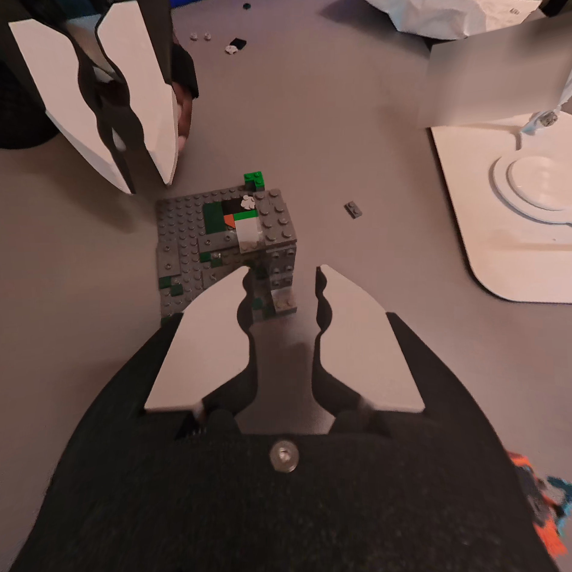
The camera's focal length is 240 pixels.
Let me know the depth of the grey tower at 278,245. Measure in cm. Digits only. 12.4
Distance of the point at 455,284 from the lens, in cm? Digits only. 19.7
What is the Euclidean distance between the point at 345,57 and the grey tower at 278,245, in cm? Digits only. 33.9
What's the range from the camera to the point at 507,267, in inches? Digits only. 7.8
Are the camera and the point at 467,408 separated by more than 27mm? yes
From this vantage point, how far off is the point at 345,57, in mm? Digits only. 310
